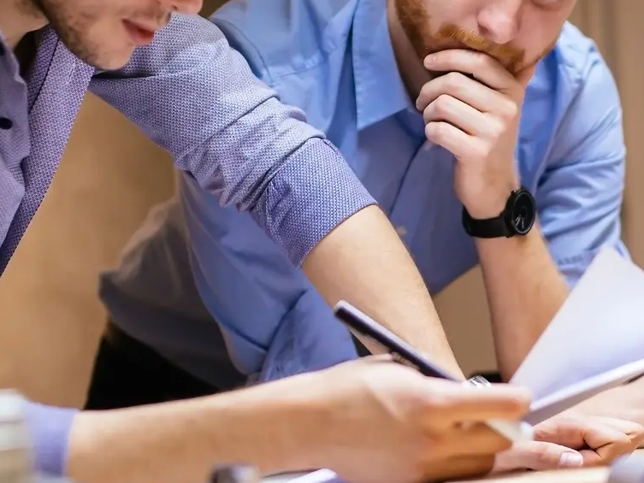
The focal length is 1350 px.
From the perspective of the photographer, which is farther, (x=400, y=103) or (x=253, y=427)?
(x=400, y=103)

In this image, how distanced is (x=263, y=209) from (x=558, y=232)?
1.11ft

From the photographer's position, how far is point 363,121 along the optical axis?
1265 mm

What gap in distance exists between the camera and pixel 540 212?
4.40 feet

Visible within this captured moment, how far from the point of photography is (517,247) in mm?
1235

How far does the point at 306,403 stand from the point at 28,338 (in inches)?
15.0

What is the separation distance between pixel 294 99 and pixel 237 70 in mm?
136

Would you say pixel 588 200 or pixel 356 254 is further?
pixel 588 200

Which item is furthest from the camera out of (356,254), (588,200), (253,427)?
(588,200)

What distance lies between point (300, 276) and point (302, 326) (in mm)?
46

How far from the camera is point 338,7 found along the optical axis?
4.33ft

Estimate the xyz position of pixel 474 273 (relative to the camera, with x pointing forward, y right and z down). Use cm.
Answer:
(135, 15, 3)

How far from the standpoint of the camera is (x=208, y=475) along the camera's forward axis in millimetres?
614

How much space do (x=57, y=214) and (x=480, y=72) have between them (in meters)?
0.39

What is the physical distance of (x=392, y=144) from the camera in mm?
1288

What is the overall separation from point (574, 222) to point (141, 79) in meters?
0.48

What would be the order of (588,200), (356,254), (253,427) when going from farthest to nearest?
1. (588,200)
2. (356,254)
3. (253,427)

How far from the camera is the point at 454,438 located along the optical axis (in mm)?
713

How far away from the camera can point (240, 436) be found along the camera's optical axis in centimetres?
70

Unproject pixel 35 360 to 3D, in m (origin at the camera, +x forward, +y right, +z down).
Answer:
(1.08, -0.22, 0.09)

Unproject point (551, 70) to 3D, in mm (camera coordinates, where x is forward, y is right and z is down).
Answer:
(1337, 229, -171)

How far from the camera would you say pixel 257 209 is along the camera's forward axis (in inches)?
44.9

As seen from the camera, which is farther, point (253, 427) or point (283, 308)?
point (283, 308)
